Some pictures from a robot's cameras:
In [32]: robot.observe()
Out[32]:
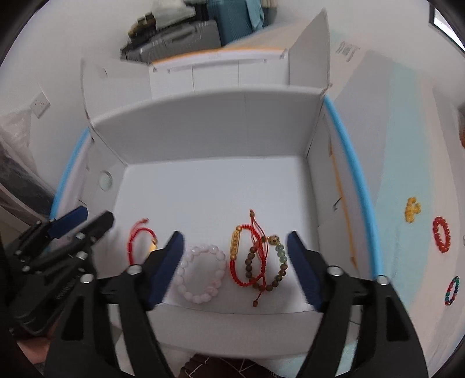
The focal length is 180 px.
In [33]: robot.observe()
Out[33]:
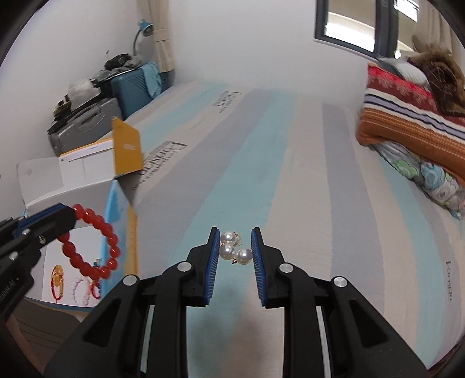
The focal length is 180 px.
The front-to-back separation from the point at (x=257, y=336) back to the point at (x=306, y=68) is 634 millimetres.
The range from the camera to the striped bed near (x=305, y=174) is 497 millimetres.
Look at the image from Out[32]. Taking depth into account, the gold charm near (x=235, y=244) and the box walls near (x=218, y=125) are 151 millimetres apart.
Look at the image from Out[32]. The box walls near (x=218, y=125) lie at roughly 218 millimetres from the camera.
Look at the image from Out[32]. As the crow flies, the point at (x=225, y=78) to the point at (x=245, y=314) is 442 millimetres.
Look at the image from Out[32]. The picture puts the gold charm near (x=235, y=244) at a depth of 212 millimetres.
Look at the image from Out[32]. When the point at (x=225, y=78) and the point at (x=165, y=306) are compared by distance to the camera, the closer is the point at (x=165, y=306).
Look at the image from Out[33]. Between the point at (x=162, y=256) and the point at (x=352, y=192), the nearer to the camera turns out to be the point at (x=162, y=256).
